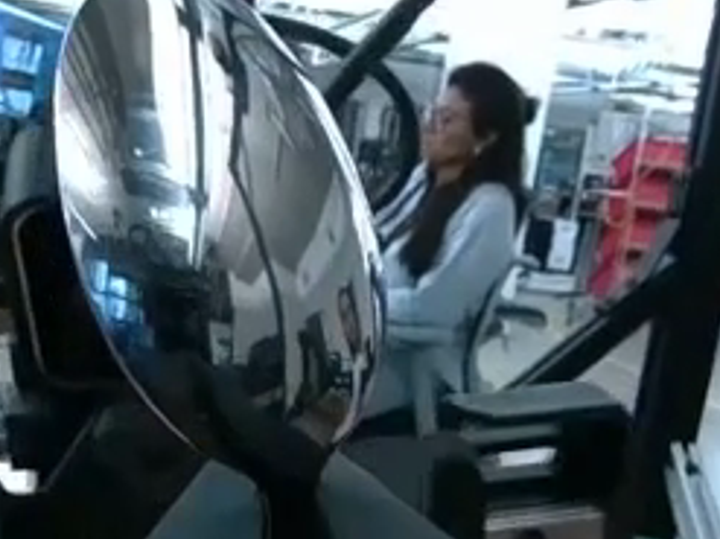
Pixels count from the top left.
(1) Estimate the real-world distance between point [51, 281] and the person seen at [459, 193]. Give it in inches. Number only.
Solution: 66.2
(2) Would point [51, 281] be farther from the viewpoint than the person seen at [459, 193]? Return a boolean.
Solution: False
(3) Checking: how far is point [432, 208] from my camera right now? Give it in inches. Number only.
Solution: 73.8
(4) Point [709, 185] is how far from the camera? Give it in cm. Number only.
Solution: 66.8
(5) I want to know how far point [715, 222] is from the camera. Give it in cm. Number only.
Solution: 67.2
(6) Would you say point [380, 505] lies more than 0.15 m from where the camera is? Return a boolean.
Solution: False
